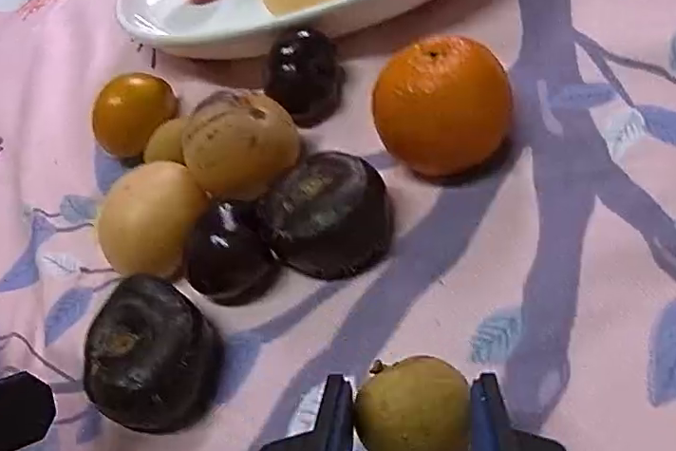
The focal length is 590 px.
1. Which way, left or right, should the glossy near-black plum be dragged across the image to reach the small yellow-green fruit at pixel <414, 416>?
Right
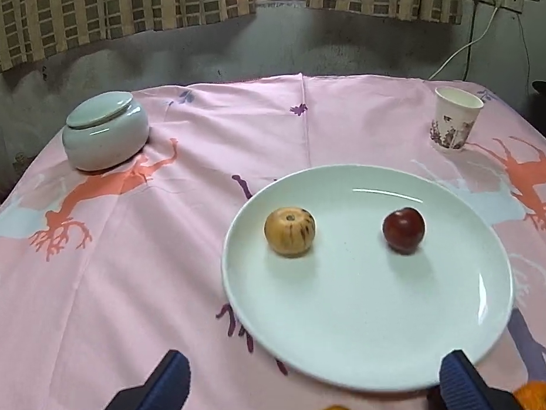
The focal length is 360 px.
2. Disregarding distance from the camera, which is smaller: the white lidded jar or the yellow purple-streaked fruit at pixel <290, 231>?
The yellow purple-streaked fruit
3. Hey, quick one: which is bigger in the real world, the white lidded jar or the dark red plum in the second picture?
The white lidded jar
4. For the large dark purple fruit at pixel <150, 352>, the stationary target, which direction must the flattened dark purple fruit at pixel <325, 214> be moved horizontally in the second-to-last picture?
Left
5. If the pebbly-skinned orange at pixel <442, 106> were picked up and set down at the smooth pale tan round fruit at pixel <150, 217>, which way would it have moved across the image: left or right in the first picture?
Left
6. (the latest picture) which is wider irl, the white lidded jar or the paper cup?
The white lidded jar
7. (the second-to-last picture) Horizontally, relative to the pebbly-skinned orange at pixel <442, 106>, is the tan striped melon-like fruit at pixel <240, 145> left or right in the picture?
Left
